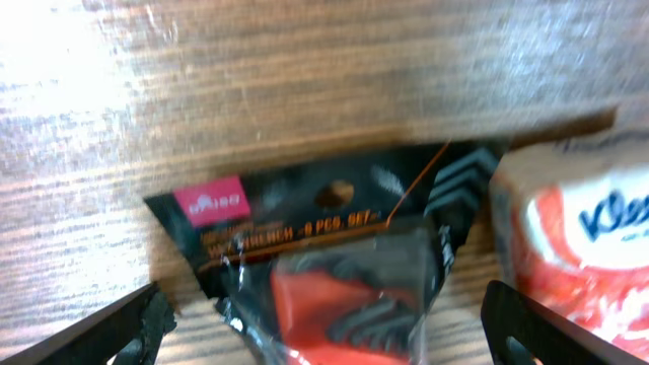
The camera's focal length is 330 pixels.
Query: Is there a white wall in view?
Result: Nope.
Query: From the camera, how far is pixel <506, 300>? A rough figure will do.
Result: It's roughly 83 millimetres from the lens.
